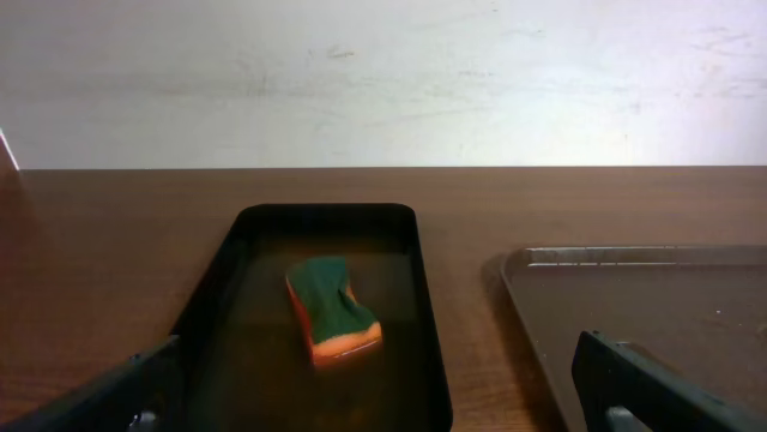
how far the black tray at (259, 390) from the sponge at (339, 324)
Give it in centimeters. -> 7.2 centimeters
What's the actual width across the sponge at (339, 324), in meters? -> 0.049 meters
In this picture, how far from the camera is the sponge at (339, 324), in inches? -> 11.7 inches
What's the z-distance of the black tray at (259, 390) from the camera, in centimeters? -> 27.6 centimeters
